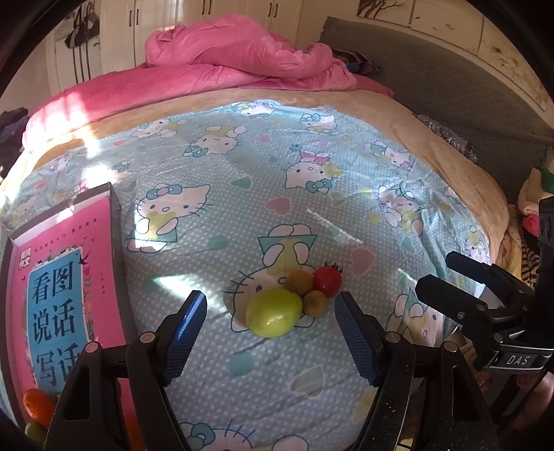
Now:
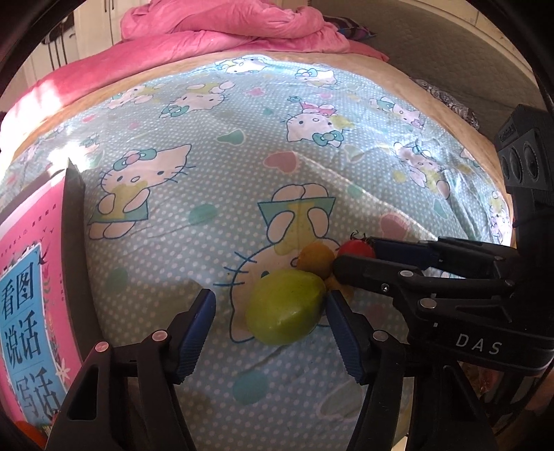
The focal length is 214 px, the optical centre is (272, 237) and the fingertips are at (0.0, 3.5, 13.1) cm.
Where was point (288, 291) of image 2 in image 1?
[275, 301]
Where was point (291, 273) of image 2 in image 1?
[277, 289]
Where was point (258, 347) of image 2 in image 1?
[250, 336]
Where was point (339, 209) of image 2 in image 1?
[318, 244]
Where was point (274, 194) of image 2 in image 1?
[270, 231]
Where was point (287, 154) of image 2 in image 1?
[283, 199]
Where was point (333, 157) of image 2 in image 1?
[319, 203]
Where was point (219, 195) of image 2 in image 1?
[230, 229]
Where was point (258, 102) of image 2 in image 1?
[265, 150]
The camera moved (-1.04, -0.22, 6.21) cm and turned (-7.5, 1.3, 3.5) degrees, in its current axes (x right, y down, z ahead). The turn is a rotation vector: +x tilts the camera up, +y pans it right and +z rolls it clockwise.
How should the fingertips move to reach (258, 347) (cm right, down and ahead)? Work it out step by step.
Match in image 1: (250, 336)
Lens distortion: large, but it has little effect on this depth
Without the rotation = (250, 336) rotated by (7.5, -1.3, -3.5) degrees = (251, 305)
Shift in y = 305 - 347 = -42 px
Pixels from centre = 305 - 237 = 68 px
Depth = (focal length * move down - pixels from centre * move ahead) / shift = (214 * (-0.22) - 68 * 6.21) / (-42) = (-47.08 - 422.28) / (-42) = -469.36 / (-42) = 11.2 cm
Right of the camera ≈ -0.8 cm
Down from the camera ≈ 6.3 cm
Offset = (right, down, depth) - fingertips = (-0.8, 6.3, 11.2) - (0.0, 3.5, 13.1) = (-0.8, 2.8, -1.9) cm
If I closed now, would that point be between the fingertips? no
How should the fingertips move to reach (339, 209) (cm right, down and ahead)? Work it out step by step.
Match in image 1: (318, 244)
Lens distortion: too large to triangulate
Depth by eye ≈ 16.6 cm
Right of the camera ≈ 5.3 cm
Down from the camera ≈ -2.3 cm
Offset = (right, down, depth) - fingertips = (5.3, -2.3, 16.6) - (0.0, 3.5, 13.1) = (5.3, -5.8, 3.5) cm
If I closed now, would that point be between the fingertips? no
